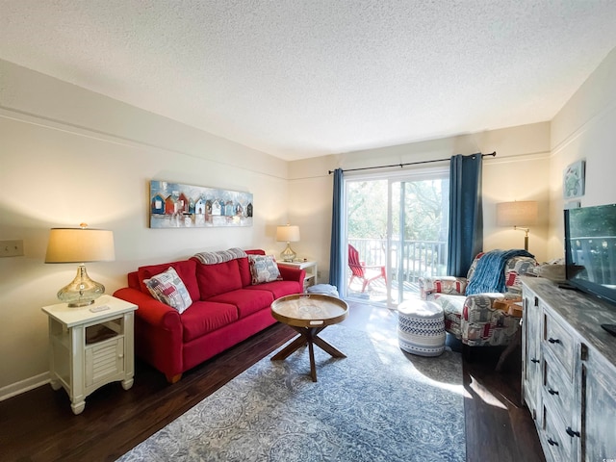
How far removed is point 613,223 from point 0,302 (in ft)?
12.4

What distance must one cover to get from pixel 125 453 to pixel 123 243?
70.6 inches

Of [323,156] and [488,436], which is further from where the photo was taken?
[323,156]

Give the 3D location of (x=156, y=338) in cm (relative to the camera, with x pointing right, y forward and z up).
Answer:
(-125, 211, -89)

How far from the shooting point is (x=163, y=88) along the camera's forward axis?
2264mm

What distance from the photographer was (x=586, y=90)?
212 cm

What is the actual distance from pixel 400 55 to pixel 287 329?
293 cm

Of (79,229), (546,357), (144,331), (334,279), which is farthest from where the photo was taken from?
(334,279)

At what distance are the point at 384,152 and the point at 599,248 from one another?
2.98m

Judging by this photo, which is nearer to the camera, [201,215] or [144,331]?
[144,331]

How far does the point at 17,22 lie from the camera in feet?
5.03

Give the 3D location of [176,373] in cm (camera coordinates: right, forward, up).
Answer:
(-106, 206, -115)

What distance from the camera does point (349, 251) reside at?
4379 millimetres

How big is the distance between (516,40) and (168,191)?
3.28 m

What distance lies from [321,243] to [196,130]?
101 inches

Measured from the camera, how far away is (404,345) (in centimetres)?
257

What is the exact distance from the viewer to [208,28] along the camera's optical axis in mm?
1578

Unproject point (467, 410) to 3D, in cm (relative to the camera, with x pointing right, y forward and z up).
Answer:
(112, 179, -126)

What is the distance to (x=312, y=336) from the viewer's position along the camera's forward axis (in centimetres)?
237

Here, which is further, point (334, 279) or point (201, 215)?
point (334, 279)

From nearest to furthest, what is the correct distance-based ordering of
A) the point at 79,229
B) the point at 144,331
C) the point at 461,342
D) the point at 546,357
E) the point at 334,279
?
1. the point at 546,357
2. the point at 79,229
3. the point at 144,331
4. the point at 461,342
5. the point at 334,279

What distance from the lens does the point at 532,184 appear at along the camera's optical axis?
3.05 m

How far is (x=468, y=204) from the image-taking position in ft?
10.8
